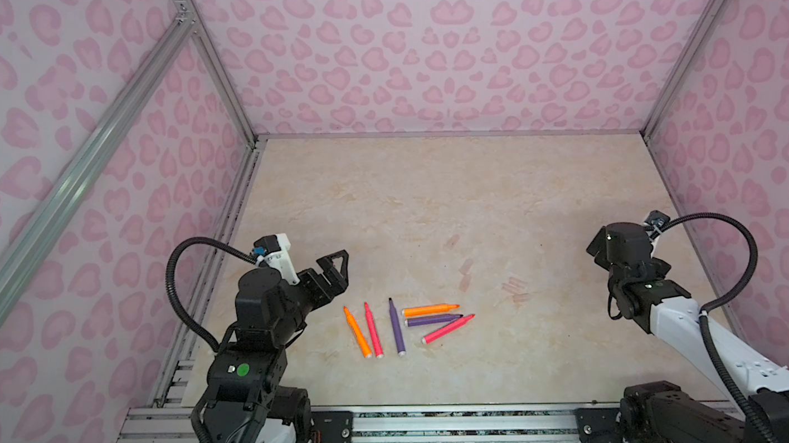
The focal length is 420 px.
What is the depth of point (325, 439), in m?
0.739
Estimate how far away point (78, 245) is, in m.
0.680
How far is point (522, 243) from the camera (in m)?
1.007
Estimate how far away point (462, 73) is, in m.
1.108
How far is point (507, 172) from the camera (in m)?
1.150
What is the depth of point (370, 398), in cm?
79.3
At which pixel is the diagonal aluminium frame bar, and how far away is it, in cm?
(27, 252), 54.8 cm
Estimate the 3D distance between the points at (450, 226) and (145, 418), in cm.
71.4
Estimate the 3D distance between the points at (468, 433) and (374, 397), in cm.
18.7
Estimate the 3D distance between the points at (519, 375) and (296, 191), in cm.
69.9
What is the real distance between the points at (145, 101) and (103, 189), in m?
0.173
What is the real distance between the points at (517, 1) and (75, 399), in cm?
112.5
